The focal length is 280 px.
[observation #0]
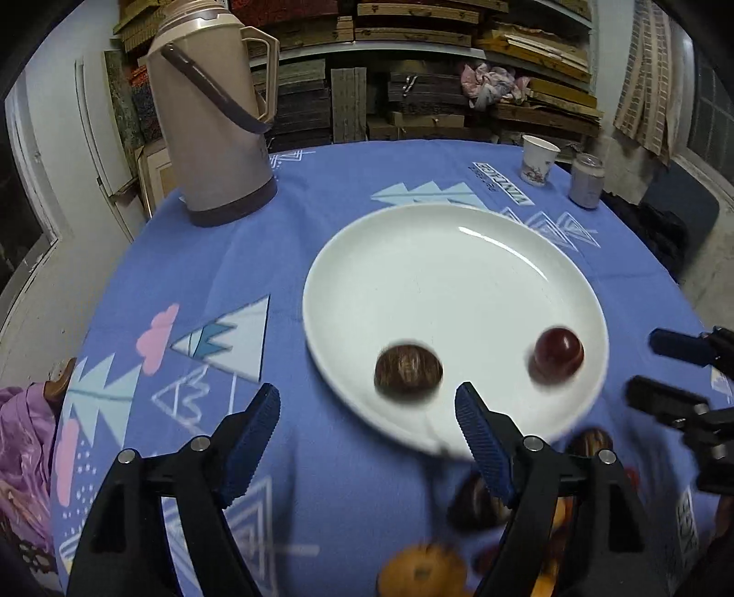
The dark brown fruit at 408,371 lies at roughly 6.7 in from the camera.
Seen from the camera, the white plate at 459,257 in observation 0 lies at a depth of 10.7 in.
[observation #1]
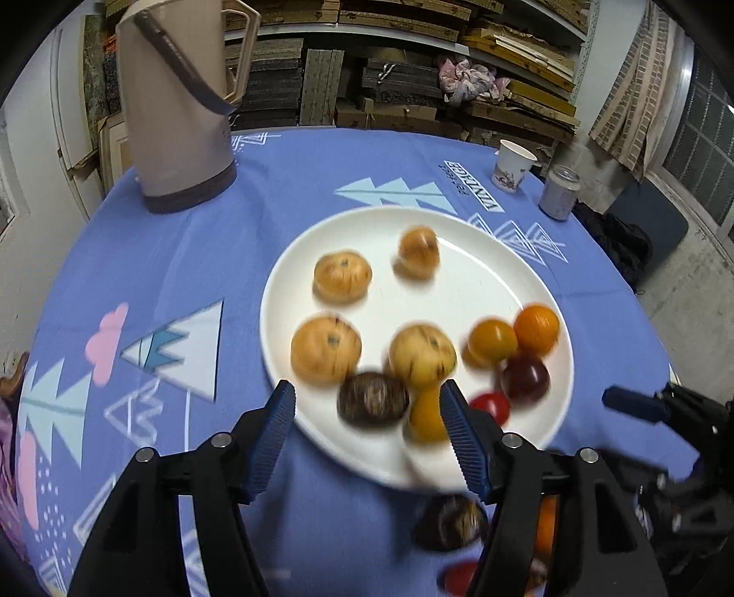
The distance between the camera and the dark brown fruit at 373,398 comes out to 6.3 in.
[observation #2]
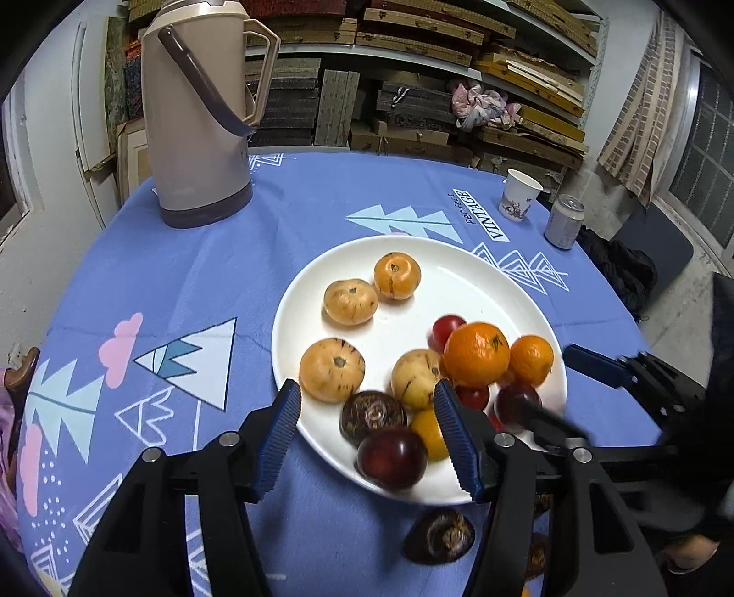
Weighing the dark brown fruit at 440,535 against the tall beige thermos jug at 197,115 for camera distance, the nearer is the dark brown fruit.
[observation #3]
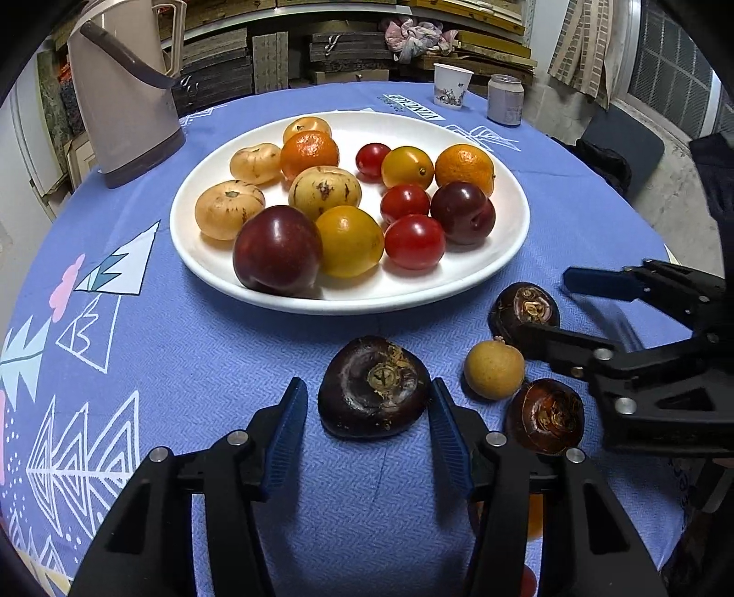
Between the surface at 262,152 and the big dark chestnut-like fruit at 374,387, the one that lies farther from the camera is the surface at 262,152.
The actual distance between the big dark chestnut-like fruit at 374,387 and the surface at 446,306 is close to 2.8 in.
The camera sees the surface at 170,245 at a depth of 7.1 in.
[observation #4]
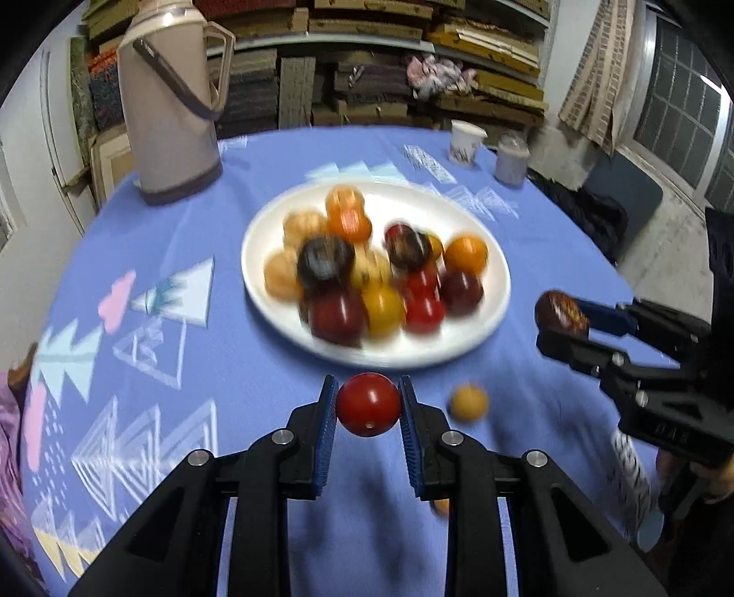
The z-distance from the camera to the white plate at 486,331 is 8.0 in.
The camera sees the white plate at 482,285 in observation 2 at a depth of 11.5 in.
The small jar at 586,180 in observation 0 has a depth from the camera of 13.1 in.
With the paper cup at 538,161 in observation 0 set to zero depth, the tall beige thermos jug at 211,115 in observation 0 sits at -5.1 in.
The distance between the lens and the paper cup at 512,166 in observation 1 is 15.6 in.
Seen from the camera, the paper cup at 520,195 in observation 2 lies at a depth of 16.5 in.
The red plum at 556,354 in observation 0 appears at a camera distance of 6.3 in.
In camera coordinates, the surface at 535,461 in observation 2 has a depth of 2.5 in.
